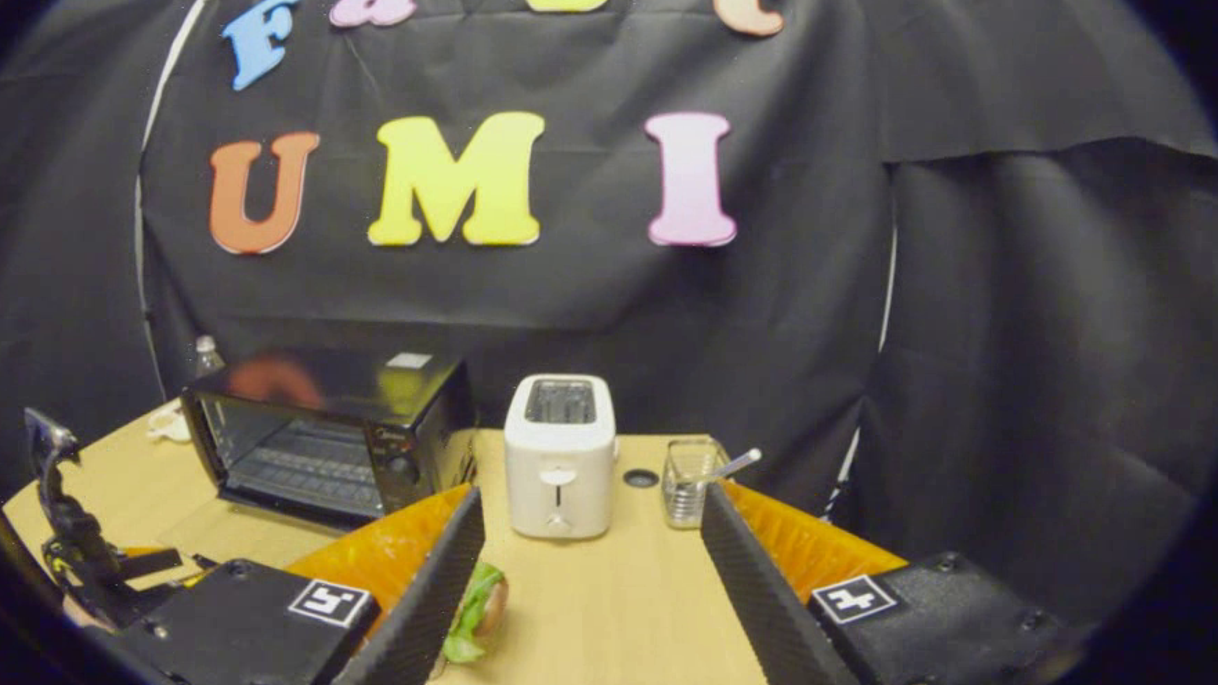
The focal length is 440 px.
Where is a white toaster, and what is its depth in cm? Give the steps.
Location: (561, 448)
Edge pixels: (505, 456), (617, 456)
Apparent size = 617 - 505 = 112 px
Actual size ~ 13.0 cm
Depth = focal length * actual size / apparent size = 440 * 13.0 / 112 = 51.1 cm
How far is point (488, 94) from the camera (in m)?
0.773
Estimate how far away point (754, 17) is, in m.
0.703
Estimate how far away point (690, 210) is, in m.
0.807
